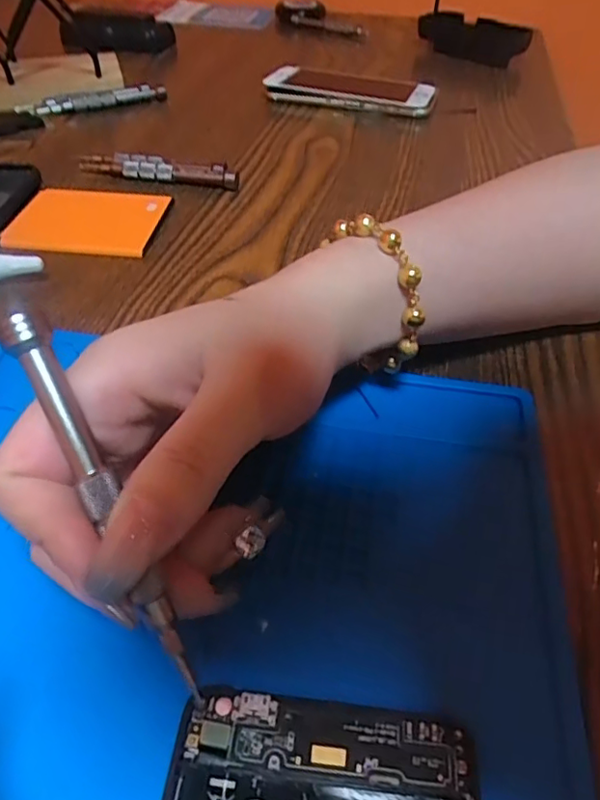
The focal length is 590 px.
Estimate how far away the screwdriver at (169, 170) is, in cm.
37.9
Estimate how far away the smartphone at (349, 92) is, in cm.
49.0
